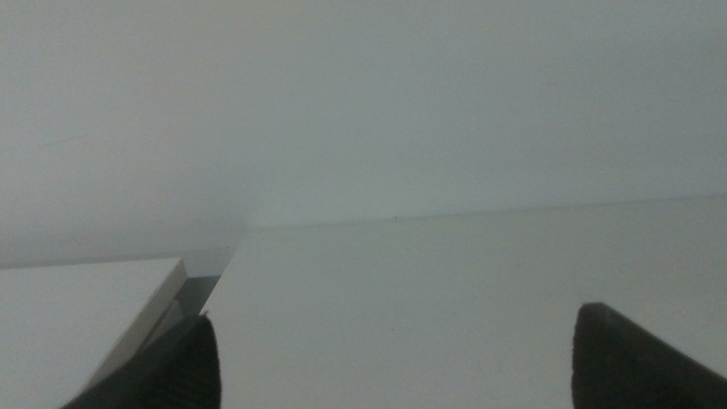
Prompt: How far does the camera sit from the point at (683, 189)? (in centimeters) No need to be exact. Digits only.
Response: 62

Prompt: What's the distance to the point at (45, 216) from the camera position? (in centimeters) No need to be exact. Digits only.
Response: 68

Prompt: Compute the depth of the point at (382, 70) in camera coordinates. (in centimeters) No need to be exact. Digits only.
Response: 59

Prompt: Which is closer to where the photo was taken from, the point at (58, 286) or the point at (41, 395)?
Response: point at (41, 395)

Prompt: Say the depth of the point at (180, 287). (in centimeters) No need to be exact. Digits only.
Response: 61

